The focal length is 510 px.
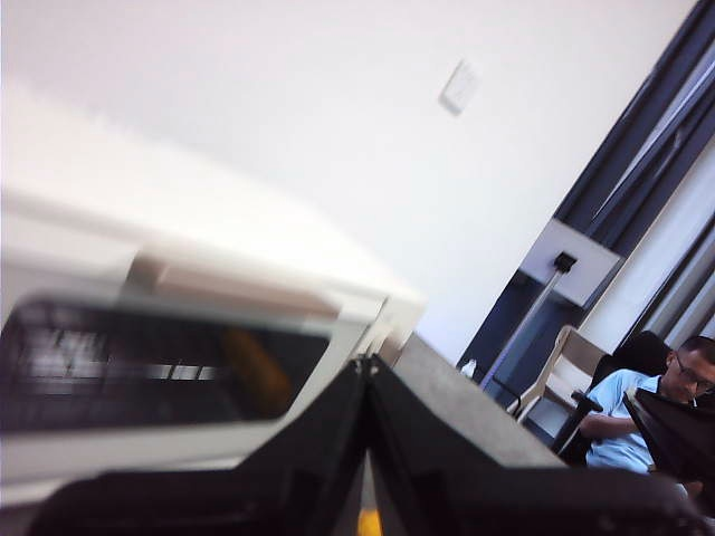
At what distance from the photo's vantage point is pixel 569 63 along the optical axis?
1.187 meters

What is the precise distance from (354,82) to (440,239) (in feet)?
1.616

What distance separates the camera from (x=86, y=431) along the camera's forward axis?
11.83 inches

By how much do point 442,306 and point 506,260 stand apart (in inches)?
9.91

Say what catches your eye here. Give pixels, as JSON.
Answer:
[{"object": "blurred oven", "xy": [169, 324]}, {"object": "seated person", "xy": [618, 398]}]

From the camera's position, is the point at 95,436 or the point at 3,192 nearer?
the point at 3,192

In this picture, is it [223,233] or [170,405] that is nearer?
[223,233]

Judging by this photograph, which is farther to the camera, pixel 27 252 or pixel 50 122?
pixel 50 122

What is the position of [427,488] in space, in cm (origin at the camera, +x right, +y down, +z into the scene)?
(0.8, 2.7, 6.2)

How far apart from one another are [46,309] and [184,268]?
0.065 metres

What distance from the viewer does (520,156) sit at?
1.256m

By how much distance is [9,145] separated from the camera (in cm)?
24.5

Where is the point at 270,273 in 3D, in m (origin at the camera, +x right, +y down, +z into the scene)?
(-0.059, 0.003, 0.312)

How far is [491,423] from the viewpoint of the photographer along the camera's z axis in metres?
0.873

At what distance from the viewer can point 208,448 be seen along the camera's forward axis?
0.380 metres

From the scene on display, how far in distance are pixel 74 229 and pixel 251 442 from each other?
244 millimetres

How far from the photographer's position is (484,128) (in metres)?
1.116

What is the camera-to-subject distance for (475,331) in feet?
5.071
